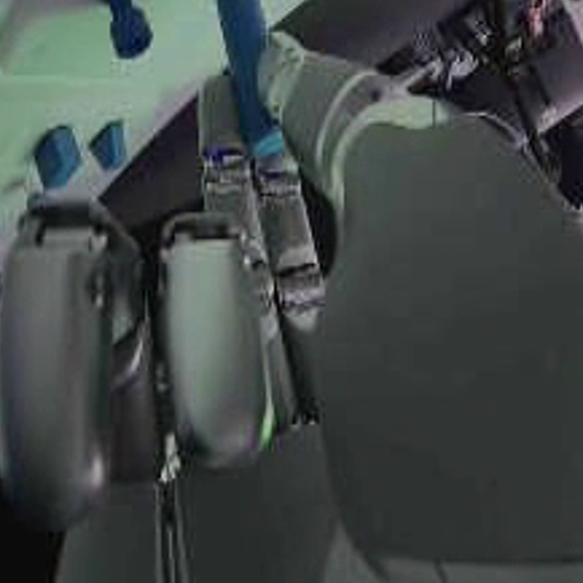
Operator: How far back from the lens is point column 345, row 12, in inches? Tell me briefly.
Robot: Along the camera's viewing axis, point column 345, row 12 is 10.4 in out.
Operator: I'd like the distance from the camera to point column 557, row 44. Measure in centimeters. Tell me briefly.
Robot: From the lens, point column 557, row 44 is about 99.9 cm away.
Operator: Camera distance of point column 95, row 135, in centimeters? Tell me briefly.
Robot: Measured from the camera, point column 95, row 135 is 18.5 cm away.
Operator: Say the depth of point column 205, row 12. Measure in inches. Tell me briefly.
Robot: In this image, the depth of point column 205, row 12 is roughly 5.8 in.
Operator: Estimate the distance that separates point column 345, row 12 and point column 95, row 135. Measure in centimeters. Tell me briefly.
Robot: distance from point column 345, row 12 to point column 95, row 135 is roughly 21.4 cm
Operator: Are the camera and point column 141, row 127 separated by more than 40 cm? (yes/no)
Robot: No.
